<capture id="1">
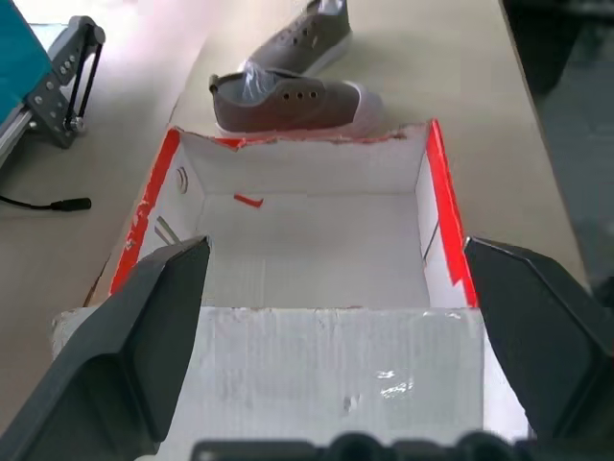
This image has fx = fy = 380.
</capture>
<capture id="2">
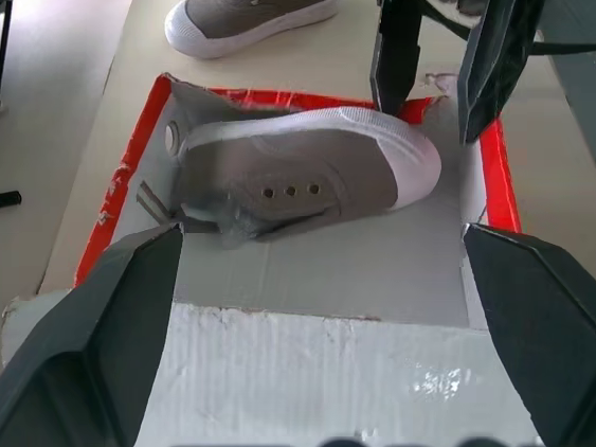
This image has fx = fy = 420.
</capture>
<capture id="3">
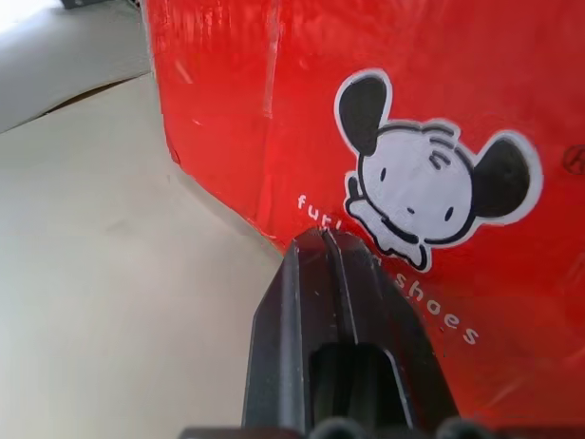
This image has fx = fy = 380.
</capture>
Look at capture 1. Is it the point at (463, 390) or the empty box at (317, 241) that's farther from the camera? The empty box at (317, 241)
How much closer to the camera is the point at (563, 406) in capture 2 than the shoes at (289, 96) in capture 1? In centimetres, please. 27.1 centimeters
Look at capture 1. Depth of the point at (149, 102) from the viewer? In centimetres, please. 42.7 centimeters
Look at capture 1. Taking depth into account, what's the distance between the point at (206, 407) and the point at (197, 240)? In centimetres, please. 13.5 centimeters
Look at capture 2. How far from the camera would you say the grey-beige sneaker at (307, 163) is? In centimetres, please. 24.2 centimeters
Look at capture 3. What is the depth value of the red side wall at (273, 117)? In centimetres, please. 10.0 centimeters
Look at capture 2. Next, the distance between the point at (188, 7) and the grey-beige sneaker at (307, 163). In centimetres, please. 22.4 centimeters
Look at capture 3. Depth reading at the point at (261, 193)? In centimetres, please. 12.2 centimeters
